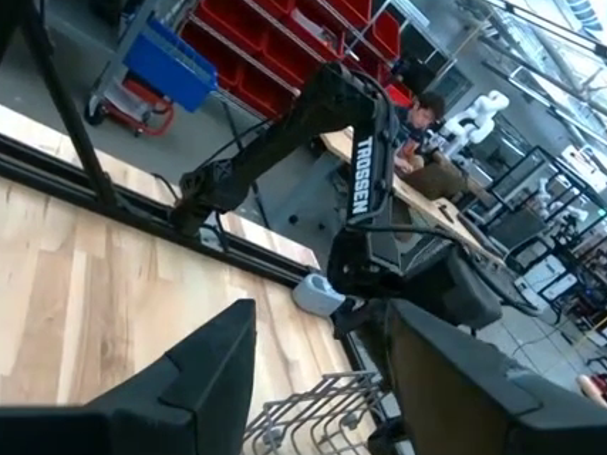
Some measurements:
Checking the spot at (195, 280) against the spot at (353, 177), the farther from the camera turns out to be the spot at (195, 280).
Checking the spot at (114, 154) against the spot at (493, 307), the farther from the camera turns out to be the spot at (114, 154).
Checking the spot at (95, 250) against the spot at (506, 404), the farther from the camera turns out to be the spot at (95, 250).
The spot at (9, 371) is at a depth of 17 in.
